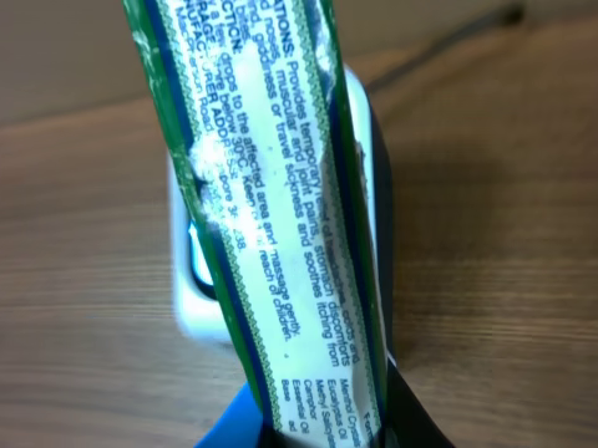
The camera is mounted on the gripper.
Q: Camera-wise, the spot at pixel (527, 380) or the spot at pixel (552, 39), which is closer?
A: spot at pixel (527, 380)
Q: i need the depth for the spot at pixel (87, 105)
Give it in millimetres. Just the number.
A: 359
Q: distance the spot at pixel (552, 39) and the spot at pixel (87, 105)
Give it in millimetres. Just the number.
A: 354
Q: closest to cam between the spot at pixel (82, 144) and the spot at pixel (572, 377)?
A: spot at pixel (572, 377)
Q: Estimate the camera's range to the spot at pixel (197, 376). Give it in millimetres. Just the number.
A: 231
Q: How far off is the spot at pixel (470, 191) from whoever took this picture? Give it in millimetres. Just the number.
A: 205
